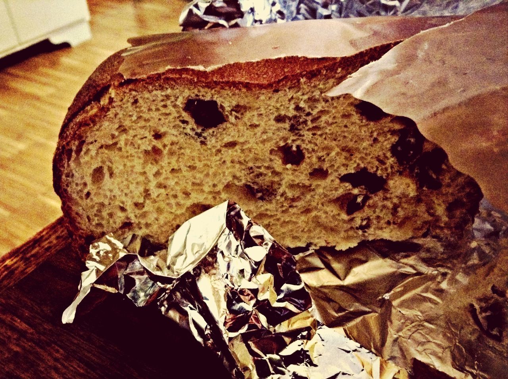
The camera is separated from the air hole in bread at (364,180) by 254 mm.
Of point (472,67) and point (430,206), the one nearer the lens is point (472,67).
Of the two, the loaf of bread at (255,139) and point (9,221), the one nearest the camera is the loaf of bread at (255,139).
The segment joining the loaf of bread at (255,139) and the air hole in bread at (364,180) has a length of 52 mm.
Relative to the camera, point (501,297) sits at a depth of 242 mm.
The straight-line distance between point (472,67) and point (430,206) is 70 mm.
